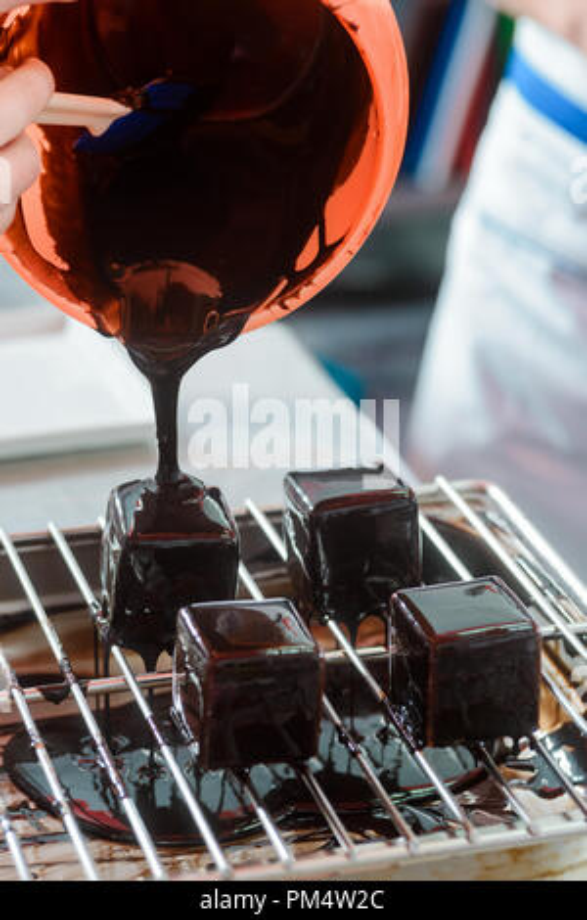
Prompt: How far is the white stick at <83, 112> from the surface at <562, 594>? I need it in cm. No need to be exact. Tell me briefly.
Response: That's roughly 26cm.

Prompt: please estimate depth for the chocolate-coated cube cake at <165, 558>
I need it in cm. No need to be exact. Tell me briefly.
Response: 79cm, roughly.

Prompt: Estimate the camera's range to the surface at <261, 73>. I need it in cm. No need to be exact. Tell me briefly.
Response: Looks like 78cm.

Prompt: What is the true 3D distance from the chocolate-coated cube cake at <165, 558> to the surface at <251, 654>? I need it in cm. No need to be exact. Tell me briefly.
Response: My estimate is 8cm.

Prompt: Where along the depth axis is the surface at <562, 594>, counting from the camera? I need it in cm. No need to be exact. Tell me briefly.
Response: Close to 82cm.

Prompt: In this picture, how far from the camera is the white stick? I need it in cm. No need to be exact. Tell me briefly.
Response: The depth is 73cm.

